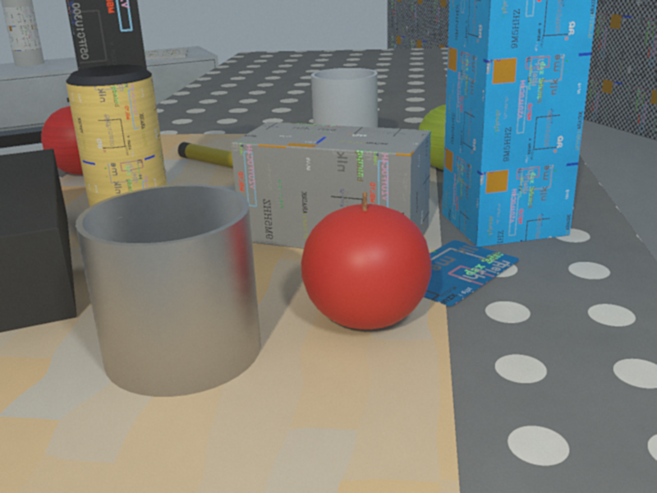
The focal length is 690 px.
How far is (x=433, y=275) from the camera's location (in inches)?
17.82

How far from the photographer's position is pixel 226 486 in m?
0.284

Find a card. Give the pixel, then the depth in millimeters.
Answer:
[463, 270], 458 millimeters

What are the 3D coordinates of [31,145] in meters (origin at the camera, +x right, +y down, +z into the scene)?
(-0.700, -0.237, 1.621)

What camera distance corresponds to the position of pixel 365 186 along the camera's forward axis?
464 millimetres

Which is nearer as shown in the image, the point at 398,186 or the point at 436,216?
the point at 398,186

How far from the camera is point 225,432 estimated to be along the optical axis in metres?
0.316

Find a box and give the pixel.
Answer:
[328,175]

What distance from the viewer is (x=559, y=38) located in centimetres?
44.7

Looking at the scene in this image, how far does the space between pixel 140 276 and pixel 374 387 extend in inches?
4.96

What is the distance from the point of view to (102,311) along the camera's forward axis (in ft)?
1.101

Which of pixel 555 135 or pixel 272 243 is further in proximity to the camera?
pixel 272 243

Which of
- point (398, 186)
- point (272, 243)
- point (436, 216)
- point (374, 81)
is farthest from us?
point (374, 81)

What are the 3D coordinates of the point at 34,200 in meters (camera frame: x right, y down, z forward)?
(-0.187, -0.029, 0.439)

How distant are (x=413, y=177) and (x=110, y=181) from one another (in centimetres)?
19.7

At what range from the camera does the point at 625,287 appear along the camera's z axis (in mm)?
433

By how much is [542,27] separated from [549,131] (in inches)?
2.75

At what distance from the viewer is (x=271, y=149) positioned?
477 mm

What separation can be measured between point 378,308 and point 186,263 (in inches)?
4.19

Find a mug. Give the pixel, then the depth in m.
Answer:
(172, 288), 0.319 m
